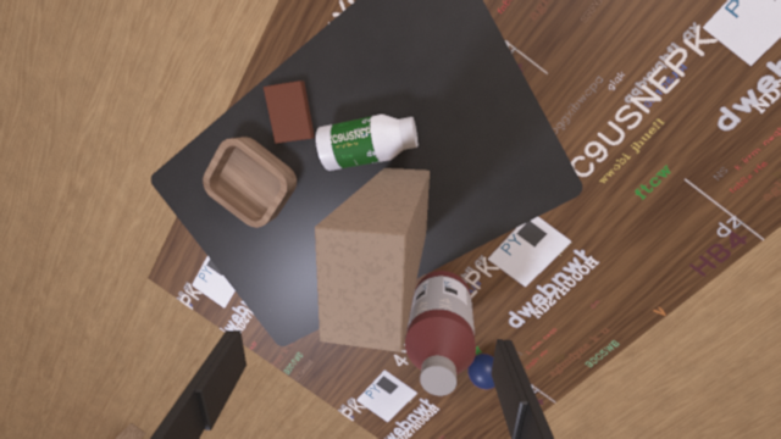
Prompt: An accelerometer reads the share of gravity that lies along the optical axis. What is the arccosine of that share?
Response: 20°

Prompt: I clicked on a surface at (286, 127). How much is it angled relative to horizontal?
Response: 0°

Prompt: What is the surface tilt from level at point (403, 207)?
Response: 90°

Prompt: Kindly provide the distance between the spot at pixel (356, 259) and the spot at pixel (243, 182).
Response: 11 in

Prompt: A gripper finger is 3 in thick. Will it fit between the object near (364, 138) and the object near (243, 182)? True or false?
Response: false

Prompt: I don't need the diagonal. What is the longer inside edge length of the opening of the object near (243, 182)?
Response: 3 in

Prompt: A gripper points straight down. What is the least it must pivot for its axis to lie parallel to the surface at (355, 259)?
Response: 90°

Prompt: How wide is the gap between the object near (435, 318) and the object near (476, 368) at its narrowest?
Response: 2 in

